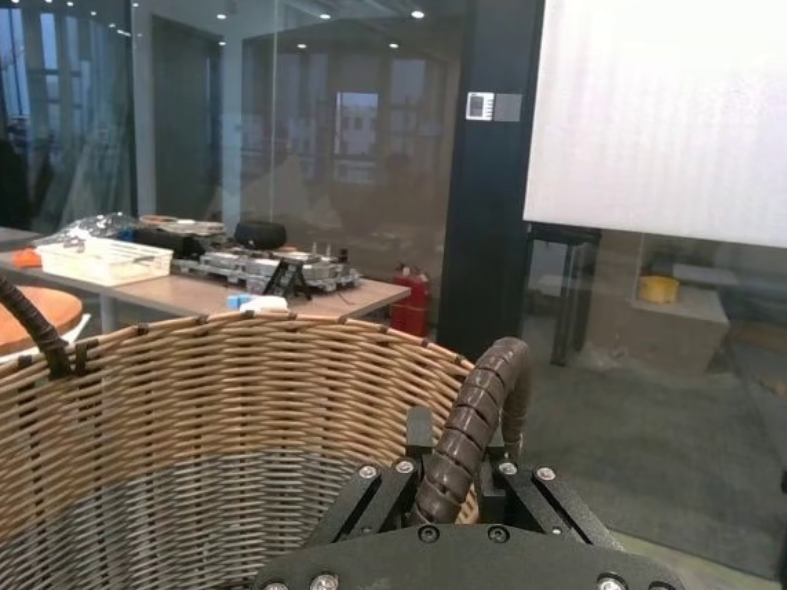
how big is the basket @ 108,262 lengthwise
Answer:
approximately 421 mm
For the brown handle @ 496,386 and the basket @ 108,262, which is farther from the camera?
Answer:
the basket
